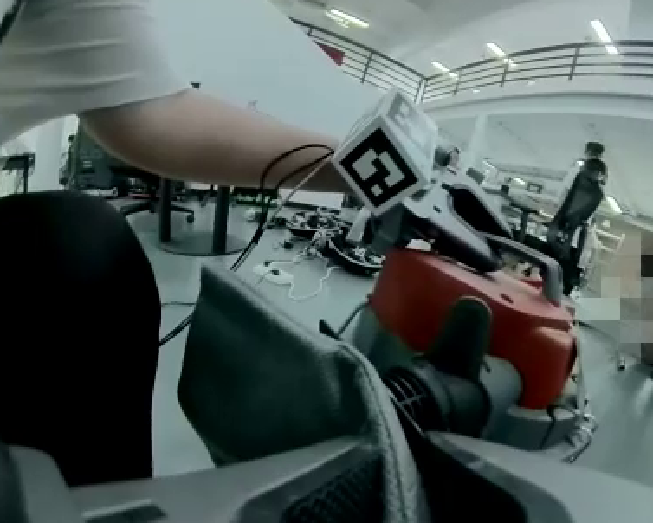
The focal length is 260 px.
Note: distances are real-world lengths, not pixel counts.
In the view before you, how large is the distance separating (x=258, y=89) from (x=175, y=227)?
2572 mm

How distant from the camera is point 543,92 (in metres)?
2.646

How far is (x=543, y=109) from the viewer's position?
8.982ft

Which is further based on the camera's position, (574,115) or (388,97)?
(574,115)

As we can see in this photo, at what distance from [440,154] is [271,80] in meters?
4.188

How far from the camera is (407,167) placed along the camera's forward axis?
0.657ft

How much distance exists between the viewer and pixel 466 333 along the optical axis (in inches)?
5.23

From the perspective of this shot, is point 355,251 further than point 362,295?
Yes

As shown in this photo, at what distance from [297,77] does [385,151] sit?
4430 millimetres

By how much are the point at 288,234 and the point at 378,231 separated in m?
2.139

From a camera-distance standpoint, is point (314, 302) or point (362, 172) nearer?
point (362, 172)

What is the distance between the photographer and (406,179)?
0.207m

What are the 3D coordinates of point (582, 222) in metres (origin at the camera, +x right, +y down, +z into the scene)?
(1.819, -0.377, 1.330)

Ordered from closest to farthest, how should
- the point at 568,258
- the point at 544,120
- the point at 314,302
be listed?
the point at 314,302, the point at 568,258, the point at 544,120

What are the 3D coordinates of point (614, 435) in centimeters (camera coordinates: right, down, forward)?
(88.6, 54.4, 37.9)

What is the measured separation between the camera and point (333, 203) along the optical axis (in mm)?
4834

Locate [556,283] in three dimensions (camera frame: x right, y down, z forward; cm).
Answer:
(21.0, 1.3, 18.0)

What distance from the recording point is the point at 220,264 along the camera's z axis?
143.7 cm

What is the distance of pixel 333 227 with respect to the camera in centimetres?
235.3

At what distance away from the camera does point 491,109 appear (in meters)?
3.685

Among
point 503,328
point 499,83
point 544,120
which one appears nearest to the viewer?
point 503,328

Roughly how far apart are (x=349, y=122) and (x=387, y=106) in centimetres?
485.6

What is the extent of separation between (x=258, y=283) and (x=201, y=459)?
0.846 meters
